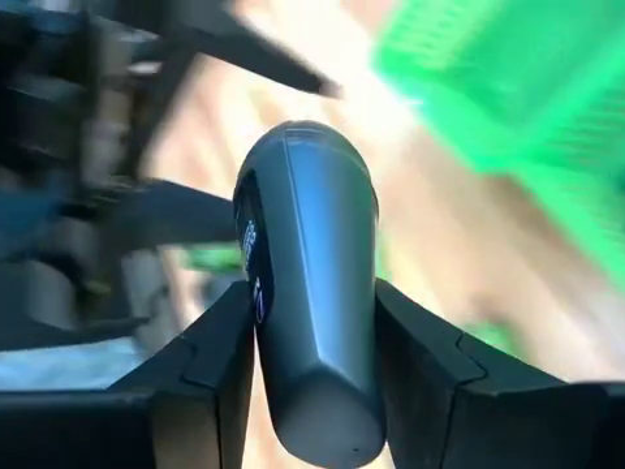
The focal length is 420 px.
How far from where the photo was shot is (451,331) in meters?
0.078

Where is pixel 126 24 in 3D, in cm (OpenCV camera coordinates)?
(-5.9, -6.7, 12.8)

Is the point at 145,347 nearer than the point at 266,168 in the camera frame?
No

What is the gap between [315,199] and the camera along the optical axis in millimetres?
97

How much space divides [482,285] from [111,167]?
21.6 cm

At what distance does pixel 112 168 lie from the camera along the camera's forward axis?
6.52 inches

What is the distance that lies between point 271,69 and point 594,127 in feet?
0.517

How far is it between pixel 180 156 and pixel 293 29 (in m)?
0.229

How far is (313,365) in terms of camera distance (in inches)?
2.97

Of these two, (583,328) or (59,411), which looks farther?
(583,328)

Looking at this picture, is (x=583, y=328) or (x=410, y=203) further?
(x=410, y=203)

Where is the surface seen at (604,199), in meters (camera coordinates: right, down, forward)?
(0.142, -0.017, 0.219)

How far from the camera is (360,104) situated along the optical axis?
337 millimetres

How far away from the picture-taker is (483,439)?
5.7 centimetres

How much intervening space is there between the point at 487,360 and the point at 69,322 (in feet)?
0.526

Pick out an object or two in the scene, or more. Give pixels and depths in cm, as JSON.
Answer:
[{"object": "grey tube", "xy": [309, 272], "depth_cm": 8.7}]

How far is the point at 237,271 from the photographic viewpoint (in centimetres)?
40.2

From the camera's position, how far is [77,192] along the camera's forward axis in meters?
0.155
